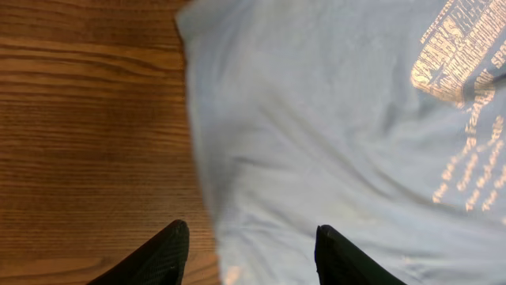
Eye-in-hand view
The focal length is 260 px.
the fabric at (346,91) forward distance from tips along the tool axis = 0.119 meters
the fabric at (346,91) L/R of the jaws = right
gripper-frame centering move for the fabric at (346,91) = 0.070 meters to the right, then 0.022 meters up
